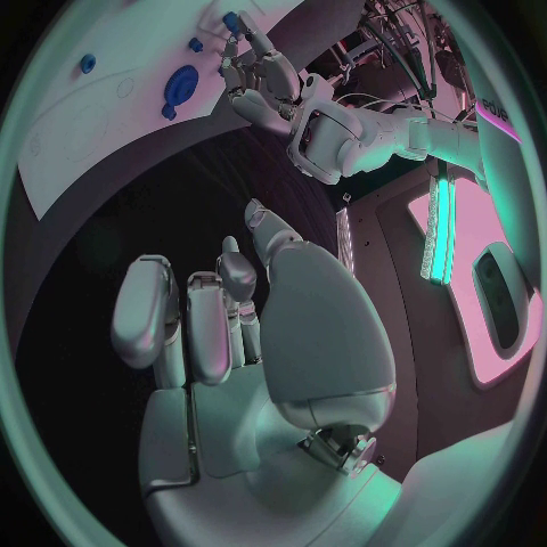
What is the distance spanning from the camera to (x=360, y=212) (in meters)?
2.05

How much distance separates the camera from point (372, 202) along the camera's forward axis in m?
1.98

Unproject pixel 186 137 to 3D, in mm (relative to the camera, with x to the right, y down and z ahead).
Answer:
(-216, -280, 306)

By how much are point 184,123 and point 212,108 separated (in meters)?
0.08

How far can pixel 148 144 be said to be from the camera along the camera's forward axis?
0.668ft

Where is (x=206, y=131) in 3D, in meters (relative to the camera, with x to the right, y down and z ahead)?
(-0.190, -0.342, 0.370)

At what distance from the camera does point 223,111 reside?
344 millimetres

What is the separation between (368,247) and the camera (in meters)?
1.64

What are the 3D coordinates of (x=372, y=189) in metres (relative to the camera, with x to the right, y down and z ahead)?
(1.725, -1.114, 2.111)

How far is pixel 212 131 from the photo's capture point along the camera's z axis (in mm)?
402

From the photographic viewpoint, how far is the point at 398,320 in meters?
1.05

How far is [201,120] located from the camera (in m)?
0.30

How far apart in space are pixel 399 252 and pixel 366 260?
1.302ft

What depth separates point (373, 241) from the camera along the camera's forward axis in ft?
5.38
